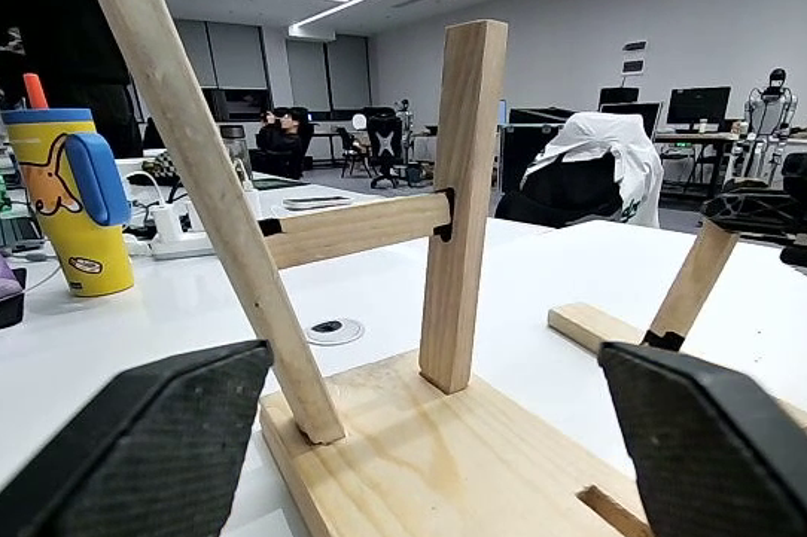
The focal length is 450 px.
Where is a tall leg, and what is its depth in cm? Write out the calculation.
Position in the image: (474, 61)
Edges: (447, 393), (477, 22)
Size in pixels = sqrt((477 - 447)^2 + (393 - 22)^2) = 372 px
Real size ≈ 20.5 cm
Depth = focal length * real size / size in pixels = 450 * 20.5 / 372 = 24.8 cm
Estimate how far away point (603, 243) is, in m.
0.71
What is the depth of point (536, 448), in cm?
23.5
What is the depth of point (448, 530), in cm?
18.9
